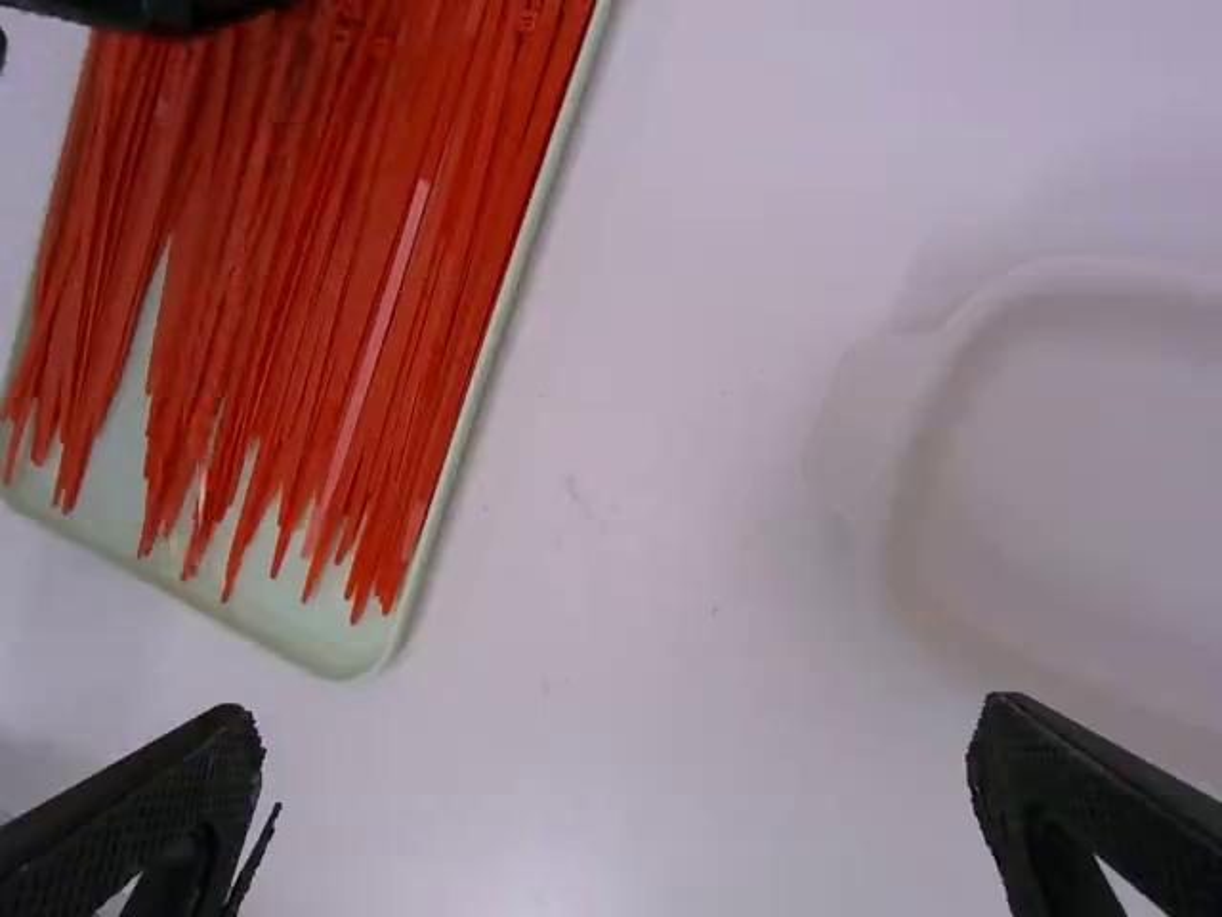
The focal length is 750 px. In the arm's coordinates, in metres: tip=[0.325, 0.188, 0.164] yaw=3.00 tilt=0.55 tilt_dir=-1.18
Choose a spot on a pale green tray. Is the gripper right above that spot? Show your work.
Pale green tray: at (312, 635)
Going straight down, the gripper lands at: (778, 565)
Error right in the image ~ -0.211 m
Error up in the image ~ -0.036 m
Image right, in the arm's axes = (cos(yaw), sin(yaw)) = (cos(3.00), sin(3.00)) = (-0.990, 0.141)
Image up, in the arm's axes = (-sin(yaw), cos(yaw)) = (-0.141, -0.990)
Move = error right * image right + error up * image up = -0.211 * (-0.990, 0.141) + (-0.036) * (-0.141, -0.990) = (0.214, 0.006) m
New position = tip + move = (0.325, 0.188) + (0.214, 0.006) = (0.539, 0.194) m
Distance to move = sqrt(0.214**2 + 0.006**2) = 0.214 m
Lined up (within 0.02 m)? 0.214 >= 0.02, so no
